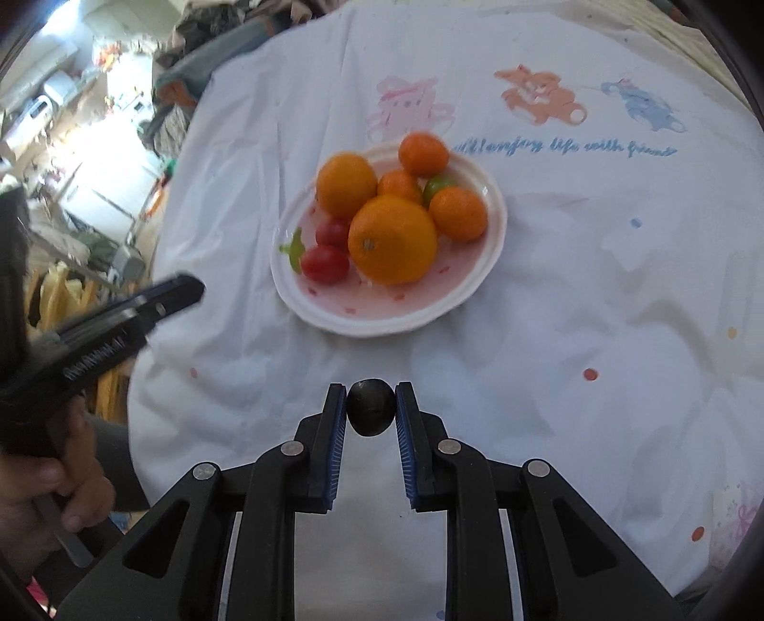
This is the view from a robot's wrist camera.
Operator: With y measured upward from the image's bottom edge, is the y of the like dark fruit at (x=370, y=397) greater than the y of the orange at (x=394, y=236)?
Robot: No.
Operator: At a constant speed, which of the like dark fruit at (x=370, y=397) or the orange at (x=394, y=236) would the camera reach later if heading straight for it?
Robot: The orange.
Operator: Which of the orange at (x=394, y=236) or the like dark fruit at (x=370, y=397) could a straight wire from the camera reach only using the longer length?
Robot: The orange.
